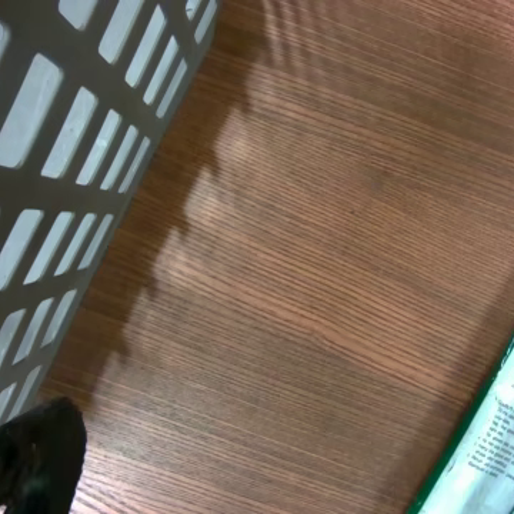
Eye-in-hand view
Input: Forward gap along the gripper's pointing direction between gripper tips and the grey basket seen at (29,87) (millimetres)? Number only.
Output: 38
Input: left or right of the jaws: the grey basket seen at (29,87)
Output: left
